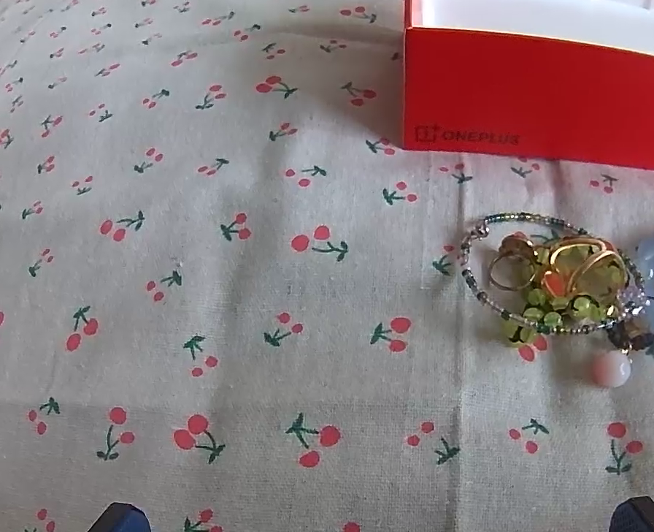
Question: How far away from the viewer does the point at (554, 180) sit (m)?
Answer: 0.199 meters from the camera.

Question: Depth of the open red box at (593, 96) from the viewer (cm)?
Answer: 17.8 centimeters, roughly.

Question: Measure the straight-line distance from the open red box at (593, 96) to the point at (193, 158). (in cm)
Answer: Close to 16.0 centimeters.

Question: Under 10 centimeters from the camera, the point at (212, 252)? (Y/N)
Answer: N

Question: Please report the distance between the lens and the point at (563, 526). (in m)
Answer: Estimated at 0.123 meters.

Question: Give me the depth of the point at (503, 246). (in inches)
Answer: Roughly 7.1 inches.

